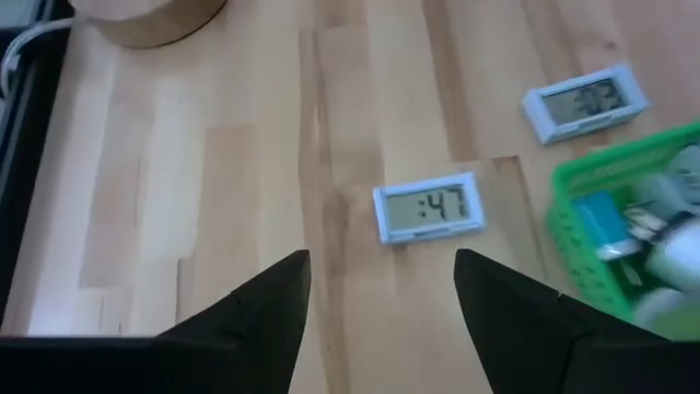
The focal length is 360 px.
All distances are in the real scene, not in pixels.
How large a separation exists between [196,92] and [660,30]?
340 millimetres

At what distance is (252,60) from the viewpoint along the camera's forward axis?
0.929ft

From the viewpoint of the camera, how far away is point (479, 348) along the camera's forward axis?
0.293 feet

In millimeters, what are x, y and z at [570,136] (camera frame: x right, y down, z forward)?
(138, -41, 224)

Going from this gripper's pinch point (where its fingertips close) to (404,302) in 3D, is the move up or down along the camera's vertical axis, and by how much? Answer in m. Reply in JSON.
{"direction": "down", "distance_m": 0.041}

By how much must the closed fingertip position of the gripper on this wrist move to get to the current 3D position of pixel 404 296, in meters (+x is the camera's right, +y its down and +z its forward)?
(0.020, 0.038, 0.101)

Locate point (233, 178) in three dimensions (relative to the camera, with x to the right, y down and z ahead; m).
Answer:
(-0.085, -0.015, 0.251)

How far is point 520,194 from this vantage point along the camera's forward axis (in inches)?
8.64

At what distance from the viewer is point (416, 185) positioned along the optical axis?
21.7 cm

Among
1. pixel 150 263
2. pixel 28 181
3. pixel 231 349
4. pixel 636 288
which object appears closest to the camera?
pixel 231 349

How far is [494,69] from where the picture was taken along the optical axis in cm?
25.0

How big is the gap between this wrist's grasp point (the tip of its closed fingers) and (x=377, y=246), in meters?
0.113

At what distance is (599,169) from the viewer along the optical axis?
6.76 inches

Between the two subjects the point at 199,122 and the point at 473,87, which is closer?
the point at 473,87

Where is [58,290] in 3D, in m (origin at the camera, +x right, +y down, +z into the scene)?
(-0.204, 0.062, 0.242)

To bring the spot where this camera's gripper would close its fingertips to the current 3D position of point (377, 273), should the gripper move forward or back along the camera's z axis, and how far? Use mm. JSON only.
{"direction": "forward", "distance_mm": 107}

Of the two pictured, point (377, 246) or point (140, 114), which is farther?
point (140, 114)

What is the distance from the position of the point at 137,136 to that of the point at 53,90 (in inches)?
3.90

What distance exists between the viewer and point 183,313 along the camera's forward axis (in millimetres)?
225

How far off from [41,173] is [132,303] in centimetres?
14.1

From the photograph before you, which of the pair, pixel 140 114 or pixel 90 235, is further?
pixel 140 114

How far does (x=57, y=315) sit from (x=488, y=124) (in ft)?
1.043

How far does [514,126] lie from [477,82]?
0.042 metres

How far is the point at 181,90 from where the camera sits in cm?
28.4

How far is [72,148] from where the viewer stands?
279 mm

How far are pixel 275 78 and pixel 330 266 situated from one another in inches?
6.03

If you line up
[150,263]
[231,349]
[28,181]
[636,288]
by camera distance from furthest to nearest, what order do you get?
[28,181], [150,263], [636,288], [231,349]
